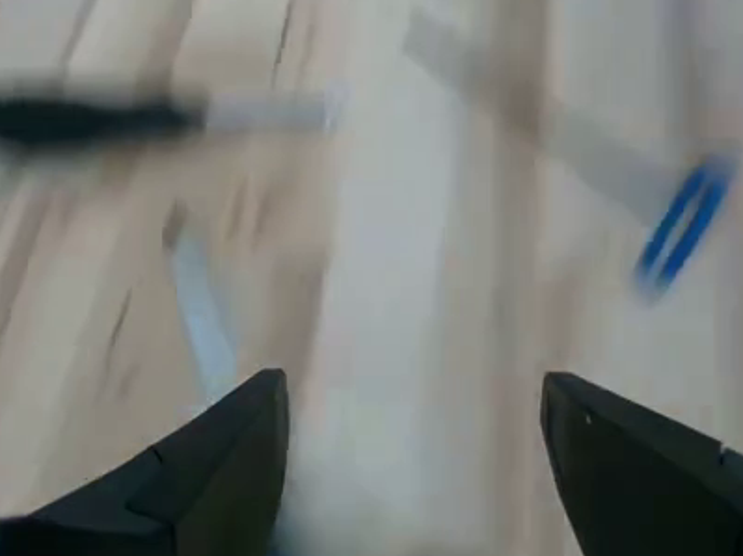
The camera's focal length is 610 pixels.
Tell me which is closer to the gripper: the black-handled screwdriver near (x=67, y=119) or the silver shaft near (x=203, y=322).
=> the silver shaft
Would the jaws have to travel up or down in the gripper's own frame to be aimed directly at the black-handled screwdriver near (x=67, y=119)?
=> up
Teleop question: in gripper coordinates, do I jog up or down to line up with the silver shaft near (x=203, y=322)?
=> down
